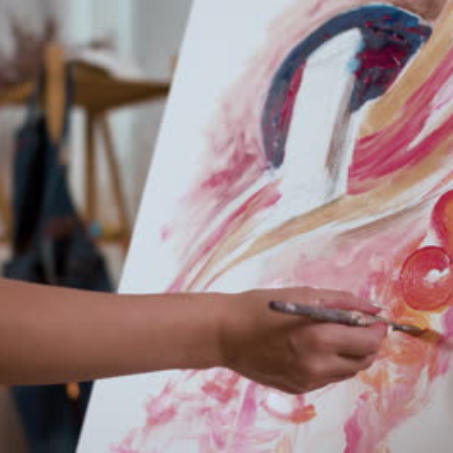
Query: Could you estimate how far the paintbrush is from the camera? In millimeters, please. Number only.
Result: 925
